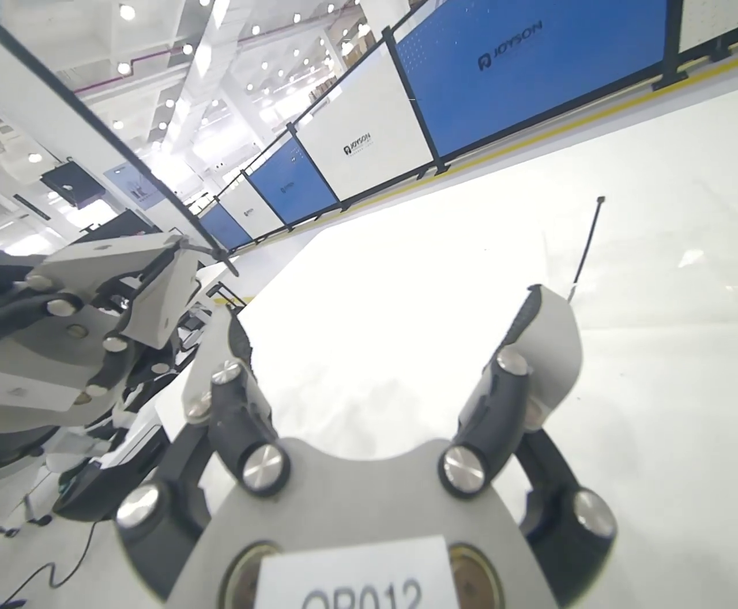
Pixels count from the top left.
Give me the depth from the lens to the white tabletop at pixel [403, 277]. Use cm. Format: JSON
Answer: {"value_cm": 36}
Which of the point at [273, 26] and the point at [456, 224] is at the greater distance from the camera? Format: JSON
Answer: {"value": "point at [273, 26]"}
